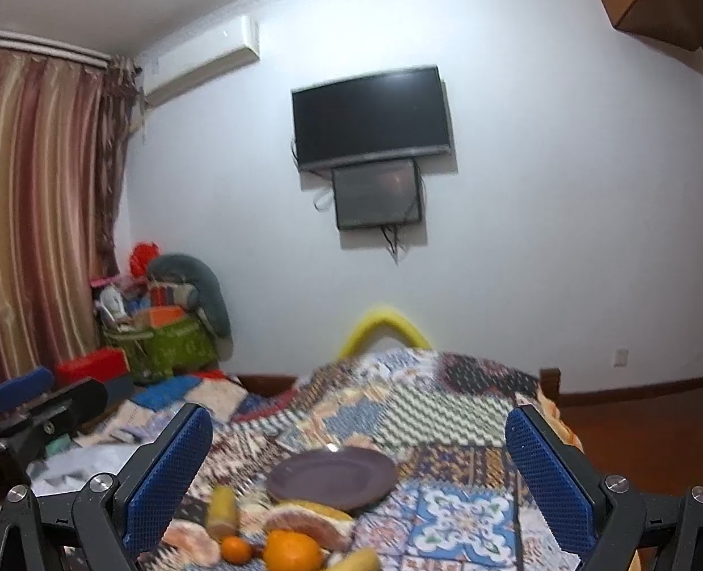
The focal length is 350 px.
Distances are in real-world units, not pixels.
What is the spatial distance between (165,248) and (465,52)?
6.692ft

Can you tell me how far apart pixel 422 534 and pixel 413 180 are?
1400mm

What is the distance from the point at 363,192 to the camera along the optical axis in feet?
5.11

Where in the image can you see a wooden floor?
(651, 424)

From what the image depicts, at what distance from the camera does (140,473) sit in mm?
67

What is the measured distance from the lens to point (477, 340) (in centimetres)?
159.7

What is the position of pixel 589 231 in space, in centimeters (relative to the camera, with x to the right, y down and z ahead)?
(111.2, -27.6, 136.6)

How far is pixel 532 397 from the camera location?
0.69 metres

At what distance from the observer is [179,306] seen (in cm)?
176.0

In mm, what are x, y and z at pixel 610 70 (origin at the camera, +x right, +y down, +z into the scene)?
(1307, -1145, 1168)

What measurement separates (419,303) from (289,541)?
1420mm

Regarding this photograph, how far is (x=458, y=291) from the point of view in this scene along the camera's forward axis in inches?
62.53

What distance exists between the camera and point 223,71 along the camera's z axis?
1.72 m

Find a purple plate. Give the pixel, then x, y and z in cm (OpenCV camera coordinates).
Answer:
[332,479], at (-3.0, 28.7, 46.5)

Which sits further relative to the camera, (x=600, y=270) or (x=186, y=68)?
(x=186, y=68)

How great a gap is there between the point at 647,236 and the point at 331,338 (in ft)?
5.71

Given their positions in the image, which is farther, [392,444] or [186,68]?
[186,68]

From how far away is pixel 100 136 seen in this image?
1.72 m

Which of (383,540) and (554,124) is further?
(554,124)
